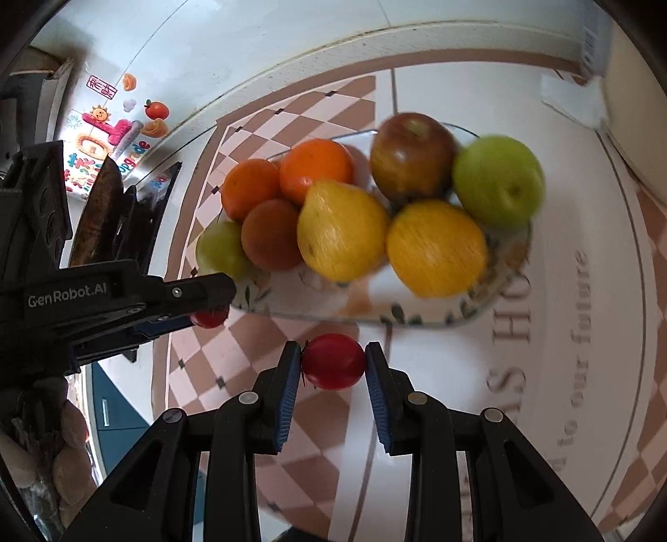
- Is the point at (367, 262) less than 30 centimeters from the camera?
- yep
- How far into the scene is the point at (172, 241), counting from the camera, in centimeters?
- 34.9 centimeters
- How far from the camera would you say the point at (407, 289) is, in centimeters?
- 16.8 centimeters
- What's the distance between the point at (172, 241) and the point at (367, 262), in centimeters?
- 34.3 centimeters
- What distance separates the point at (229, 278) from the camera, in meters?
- 0.140 meters
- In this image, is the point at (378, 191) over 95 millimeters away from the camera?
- yep
